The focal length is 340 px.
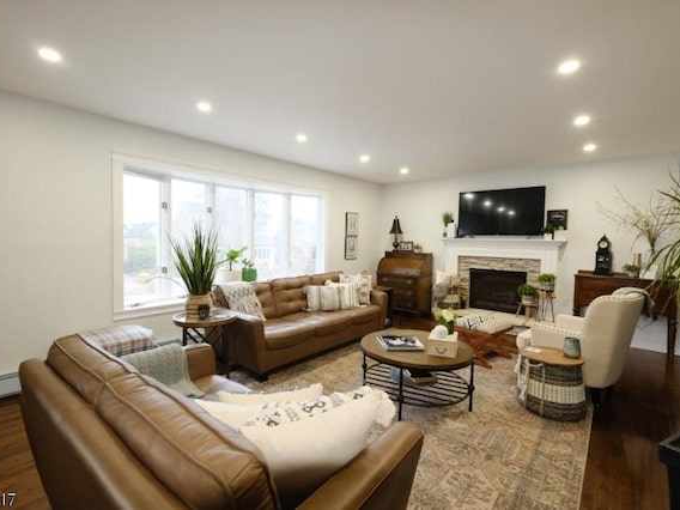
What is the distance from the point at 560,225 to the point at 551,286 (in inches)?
35.6

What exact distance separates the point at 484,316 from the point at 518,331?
769mm

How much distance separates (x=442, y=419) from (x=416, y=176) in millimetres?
4358

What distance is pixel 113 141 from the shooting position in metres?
3.27

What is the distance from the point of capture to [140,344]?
8.00ft

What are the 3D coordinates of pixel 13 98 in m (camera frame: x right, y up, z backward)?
(-2.69, 1.29, -2.73)

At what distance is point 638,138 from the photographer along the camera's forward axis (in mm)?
3678

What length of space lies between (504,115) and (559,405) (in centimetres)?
248

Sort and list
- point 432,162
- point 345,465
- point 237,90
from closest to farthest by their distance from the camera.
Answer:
1. point 345,465
2. point 237,90
3. point 432,162

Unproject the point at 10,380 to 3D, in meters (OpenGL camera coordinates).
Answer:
(-2.76, -1.05, -2.77)

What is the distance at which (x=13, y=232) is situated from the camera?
276 cm

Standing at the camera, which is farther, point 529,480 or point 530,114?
point 530,114

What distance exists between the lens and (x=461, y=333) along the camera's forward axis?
4.09 meters

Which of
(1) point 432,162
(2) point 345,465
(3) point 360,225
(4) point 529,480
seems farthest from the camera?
(3) point 360,225

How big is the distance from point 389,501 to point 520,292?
183 inches

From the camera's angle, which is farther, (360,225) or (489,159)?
(360,225)

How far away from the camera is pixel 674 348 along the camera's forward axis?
4.26 meters

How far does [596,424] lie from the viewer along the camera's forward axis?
2.64 m

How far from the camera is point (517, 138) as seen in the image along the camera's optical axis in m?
3.75

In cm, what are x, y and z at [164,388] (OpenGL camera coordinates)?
(-57, -43, -108)

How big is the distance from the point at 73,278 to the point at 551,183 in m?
6.11

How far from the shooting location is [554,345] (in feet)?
9.71

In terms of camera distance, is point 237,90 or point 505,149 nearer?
point 237,90
